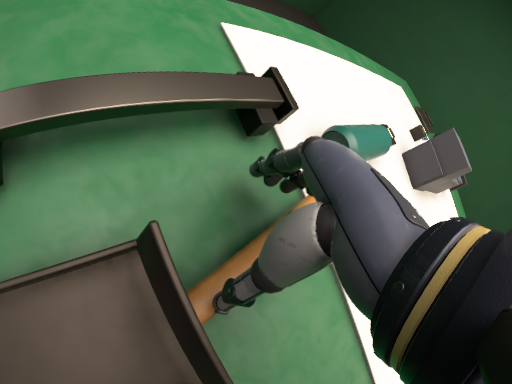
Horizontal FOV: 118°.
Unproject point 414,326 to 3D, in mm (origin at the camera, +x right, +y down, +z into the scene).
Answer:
(41, 35, 49)

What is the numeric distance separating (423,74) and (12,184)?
10.497ft

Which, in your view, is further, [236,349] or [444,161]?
[444,161]

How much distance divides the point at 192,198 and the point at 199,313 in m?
0.10

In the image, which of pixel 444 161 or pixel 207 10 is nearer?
pixel 207 10

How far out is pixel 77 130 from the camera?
16.9 cm

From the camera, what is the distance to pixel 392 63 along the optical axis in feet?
7.84

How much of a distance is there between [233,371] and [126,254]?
0.13 metres

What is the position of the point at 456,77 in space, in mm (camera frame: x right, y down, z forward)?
(2174, -1242, 1870)

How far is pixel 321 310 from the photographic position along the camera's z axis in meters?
0.25

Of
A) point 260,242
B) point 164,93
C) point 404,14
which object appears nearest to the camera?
point 164,93

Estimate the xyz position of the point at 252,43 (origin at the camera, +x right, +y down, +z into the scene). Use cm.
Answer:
(-0.6, -23.6, 34.6)

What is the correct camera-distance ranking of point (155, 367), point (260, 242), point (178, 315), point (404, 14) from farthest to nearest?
1. point (404, 14)
2. point (260, 242)
3. point (155, 367)
4. point (178, 315)

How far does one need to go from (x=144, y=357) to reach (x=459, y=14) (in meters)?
3.40

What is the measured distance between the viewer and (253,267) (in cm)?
12.8

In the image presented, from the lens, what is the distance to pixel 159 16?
265mm

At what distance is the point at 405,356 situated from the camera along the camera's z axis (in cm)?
4.8

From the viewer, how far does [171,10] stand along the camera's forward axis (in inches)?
11.13

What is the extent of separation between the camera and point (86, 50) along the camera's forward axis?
191 mm

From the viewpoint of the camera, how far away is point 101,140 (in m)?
0.18

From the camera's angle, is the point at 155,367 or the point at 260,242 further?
the point at 260,242

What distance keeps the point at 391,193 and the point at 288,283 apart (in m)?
0.06

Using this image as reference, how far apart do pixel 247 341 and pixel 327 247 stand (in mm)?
153
